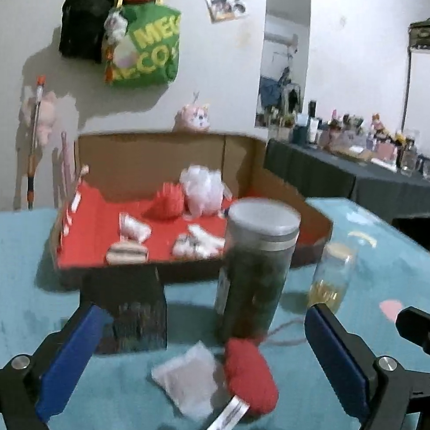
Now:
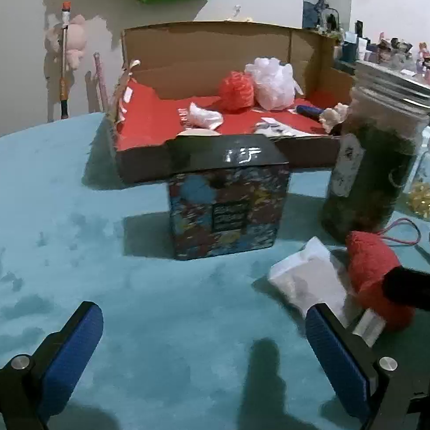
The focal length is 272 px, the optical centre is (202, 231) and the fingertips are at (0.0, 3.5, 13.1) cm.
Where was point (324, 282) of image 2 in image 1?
[198, 378]
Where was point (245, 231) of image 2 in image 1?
[141, 339]
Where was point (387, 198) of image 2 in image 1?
[254, 315]
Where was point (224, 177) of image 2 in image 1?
[117, 309]
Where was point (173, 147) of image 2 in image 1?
[87, 281]
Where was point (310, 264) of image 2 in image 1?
[189, 365]
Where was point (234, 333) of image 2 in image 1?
[127, 410]
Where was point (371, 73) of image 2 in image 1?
[236, 226]
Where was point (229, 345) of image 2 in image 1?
[123, 417]
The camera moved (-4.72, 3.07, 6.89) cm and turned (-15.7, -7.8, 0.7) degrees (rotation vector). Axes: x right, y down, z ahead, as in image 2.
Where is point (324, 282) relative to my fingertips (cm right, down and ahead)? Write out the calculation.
Match in image 1: (198, 378)
Lens distortion: too large to triangulate
Estimated depth: about 14.8 cm
Right of the camera: about 7.2 cm
Down from the camera: about 3.0 cm
Offset = (right, down, depth) - fingertips = (7.2, 3.0, 14.8) - (0.0, 3.5, 13.1) = (7.2, -0.5, 1.7) cm
Between the fingers? no
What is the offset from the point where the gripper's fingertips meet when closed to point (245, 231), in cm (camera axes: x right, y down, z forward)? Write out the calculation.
Match in image 1: (141, 339)
Lens distortion: too large to triangulate
Estimated depth: about 16.6 cm
Right of the camera = (x - centre x) * depth / focal length = (245 - 202) * 16.6 / 272 = 2.6 cm
Down from the camera = (y - centre y) * depth / focal length = (231 - 231) * 16.6 / 272 = 0.0 cm
Offset = (right, down, depth) - fingertips = (2.6, 0.0, 16.6) - (0.0, 3.5, 13.1) = (2.6, -3.5, 3.5) cm
Between the fingers? no
